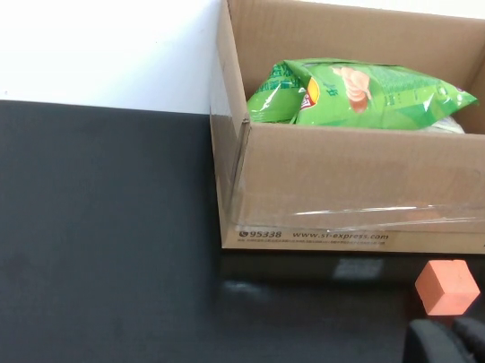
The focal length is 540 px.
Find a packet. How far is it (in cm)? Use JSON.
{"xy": [349, 93], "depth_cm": 46.3}
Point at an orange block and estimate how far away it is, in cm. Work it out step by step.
Pixel: (446, 287)
Edges: (446, 261), (448, 315)
Size in pixels = sqrt((448 - 446)**2 + (315 - 261)**2) = 54 px
True size ~ 5.0 cm
Depth = focal length * true size / size in pixels = 540 * 5.0 / 54 = 50.0 cm
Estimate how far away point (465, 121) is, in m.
0.629
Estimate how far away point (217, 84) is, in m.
0.583
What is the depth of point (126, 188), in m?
0.561
